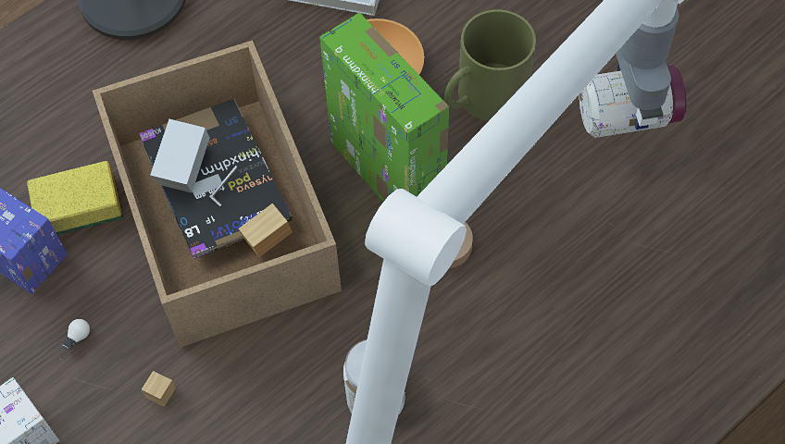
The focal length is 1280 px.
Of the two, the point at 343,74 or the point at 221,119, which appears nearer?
the point at 343,74

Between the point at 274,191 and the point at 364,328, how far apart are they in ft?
0.64

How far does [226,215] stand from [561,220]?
1.330ft

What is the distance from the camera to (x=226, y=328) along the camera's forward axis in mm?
1488

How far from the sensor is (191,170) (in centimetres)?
148.1

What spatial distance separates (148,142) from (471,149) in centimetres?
64.2

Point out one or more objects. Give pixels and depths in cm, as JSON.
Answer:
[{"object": "box", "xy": [381, 111], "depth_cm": 139.0}, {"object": "bulb", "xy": [76, 333], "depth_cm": 147.3}]

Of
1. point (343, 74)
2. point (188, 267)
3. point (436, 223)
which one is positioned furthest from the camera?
point (188, 267)

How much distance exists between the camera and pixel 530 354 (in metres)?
1.47

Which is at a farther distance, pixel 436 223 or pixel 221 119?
pixel 221 119

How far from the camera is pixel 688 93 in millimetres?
1644

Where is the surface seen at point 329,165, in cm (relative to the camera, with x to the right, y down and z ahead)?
(-7.9, -7.1, 160.1)

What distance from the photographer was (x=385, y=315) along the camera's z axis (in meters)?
1.01

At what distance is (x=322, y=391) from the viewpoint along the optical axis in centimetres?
145.6

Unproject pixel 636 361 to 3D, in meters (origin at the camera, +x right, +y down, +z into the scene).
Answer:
(0.280, 0.160, 1.467)

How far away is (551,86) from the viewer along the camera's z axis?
41.87 inches

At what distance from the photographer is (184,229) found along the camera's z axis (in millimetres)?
1486

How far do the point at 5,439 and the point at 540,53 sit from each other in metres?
0.82
